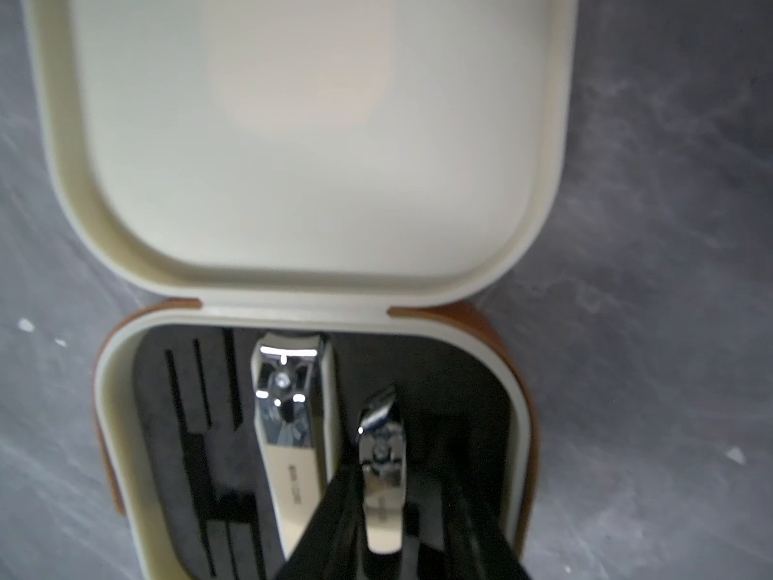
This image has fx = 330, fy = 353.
**Question:** If the insert at (196, 401) had been mistakenly moved to exactly where the small clipper at (382, 467) is, which way would it need to go back in the image, right or left? Return JSON.
**Answer:** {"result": "left"}

**Question:** Suppose someone exchanges the positions of the small clipper at (382, 467) and the insert at (196, 401); where would the small clipper at (382, 467) sit relative to the insert at (196, 401) in the photo, right or left? Return JSON.
**Answer:** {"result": "left"}

